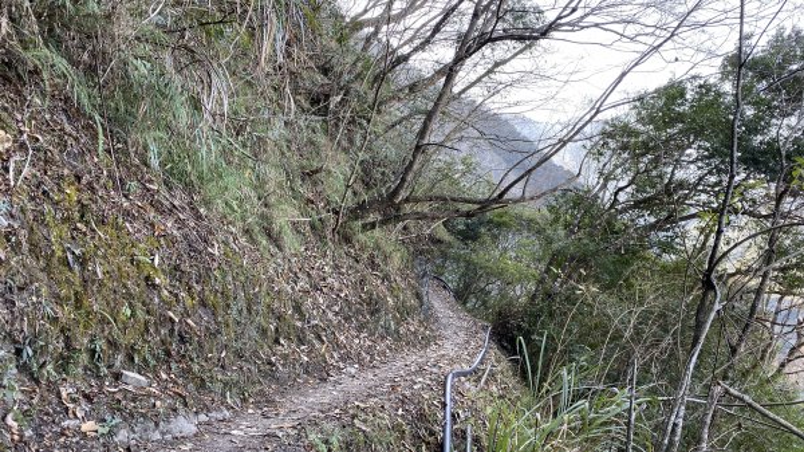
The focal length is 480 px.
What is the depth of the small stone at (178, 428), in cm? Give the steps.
Edge pixels: (163, 428), (197, 426)
True size ≈ 18.5 cm
Size in pixels = √((197 − 163)² + (428 − 426)²) = 34 px
Distance = focal length × true size ÷ size in pixels = 480 × 18.5 ÷ 34 = 261.2 cm
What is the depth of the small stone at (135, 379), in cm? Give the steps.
Edge pixels: (120, 374), (149, 384)
True size ≈ 16.6 cm
Size in pixels = √((149 − 120)² + (384 − 374)²) = 31 px
Distance = focal length × true size ÷ size in pixels = 480 × 16.6 ÷ 31 = 257.0 cm
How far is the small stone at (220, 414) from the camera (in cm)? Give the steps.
Edge pixels: (208, 417), (230, 412)
True size ≈ 14.0 cm
Size in pixels = √((230 − 208)² + (417 − 412)²) = 23 px
Distance = focal length × true size ÷ size in pixels = 480 × 14.0 ÷ 23 = 292.2 cm
